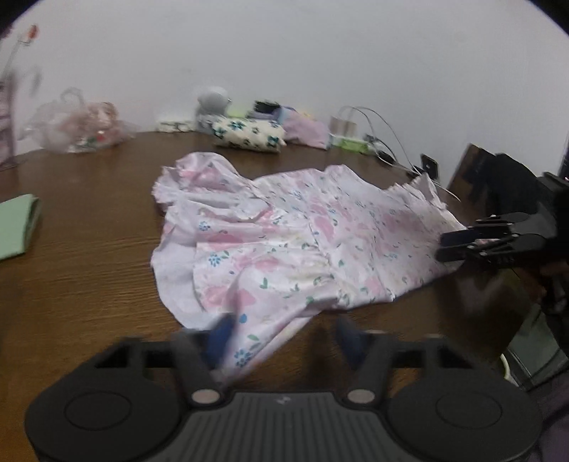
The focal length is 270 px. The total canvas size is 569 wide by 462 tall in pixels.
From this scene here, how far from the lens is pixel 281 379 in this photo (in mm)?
157

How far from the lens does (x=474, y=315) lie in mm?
238

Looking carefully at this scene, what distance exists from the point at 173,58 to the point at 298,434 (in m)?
0.783

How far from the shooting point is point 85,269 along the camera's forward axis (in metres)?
0.195

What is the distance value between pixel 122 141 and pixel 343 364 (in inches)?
23.55

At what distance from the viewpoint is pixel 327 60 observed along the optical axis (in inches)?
25.19

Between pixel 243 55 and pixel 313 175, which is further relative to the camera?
pixel 243 55

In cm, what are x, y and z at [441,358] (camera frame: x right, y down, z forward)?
(5.8, 3.7, 8.0)

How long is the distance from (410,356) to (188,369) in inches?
3.03

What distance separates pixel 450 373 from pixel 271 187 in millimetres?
319

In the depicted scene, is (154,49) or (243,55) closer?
(154,49)

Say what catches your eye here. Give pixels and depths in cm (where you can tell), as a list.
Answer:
- pink floral garment [285,242]
- brown wooden table [82,256]: 20.6 cm

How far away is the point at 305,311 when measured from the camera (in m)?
0.172

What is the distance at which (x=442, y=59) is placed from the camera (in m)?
0.709

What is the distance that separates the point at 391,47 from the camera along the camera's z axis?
0.646 m

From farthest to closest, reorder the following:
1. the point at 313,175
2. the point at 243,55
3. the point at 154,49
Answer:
the point at 243,55
the point at 154,49
the point at 313,175

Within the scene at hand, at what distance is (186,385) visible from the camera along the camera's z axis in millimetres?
64

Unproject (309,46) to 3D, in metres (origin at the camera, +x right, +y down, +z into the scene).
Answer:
(0.077, -0.625, 0.598)
